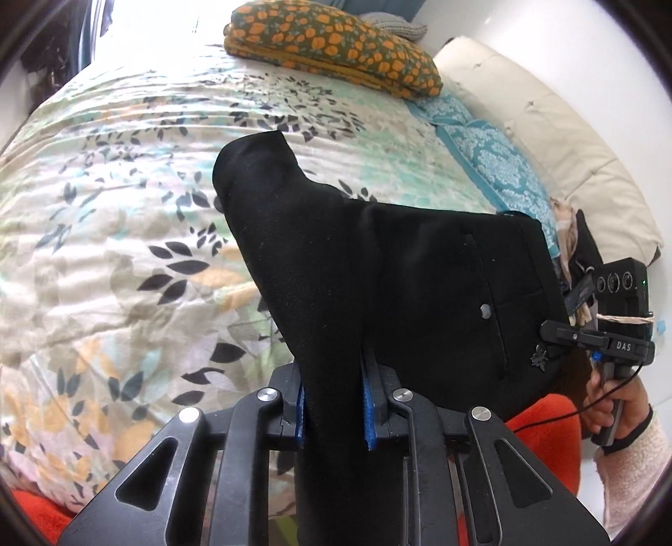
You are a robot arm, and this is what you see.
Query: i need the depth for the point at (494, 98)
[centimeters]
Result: around 85.4 cm
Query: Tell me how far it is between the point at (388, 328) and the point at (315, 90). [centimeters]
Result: around 81.6 cm
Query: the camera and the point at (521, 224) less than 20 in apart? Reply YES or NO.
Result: YES
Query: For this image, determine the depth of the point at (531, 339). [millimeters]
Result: around 183 mm
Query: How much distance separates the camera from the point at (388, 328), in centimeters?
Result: around 17.4 cm
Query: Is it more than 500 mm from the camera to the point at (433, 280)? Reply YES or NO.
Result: NO
